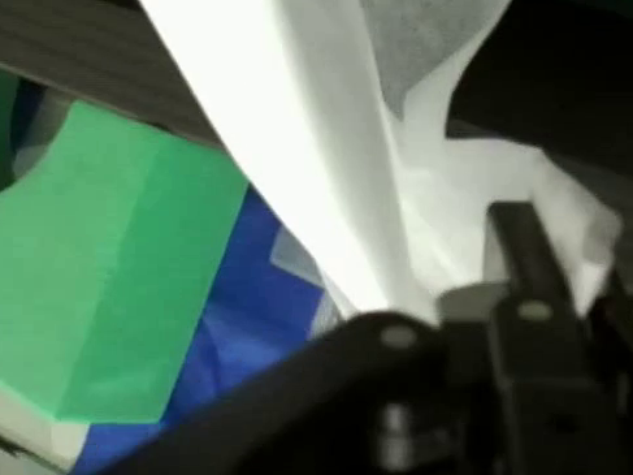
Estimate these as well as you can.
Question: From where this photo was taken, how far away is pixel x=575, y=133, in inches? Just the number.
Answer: 20.2

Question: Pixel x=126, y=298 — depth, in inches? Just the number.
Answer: 9.4

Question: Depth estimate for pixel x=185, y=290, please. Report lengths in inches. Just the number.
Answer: 9.9

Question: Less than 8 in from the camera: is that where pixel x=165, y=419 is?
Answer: No.

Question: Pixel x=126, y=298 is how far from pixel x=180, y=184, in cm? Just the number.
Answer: 3.1

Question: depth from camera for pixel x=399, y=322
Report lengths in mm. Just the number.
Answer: 121

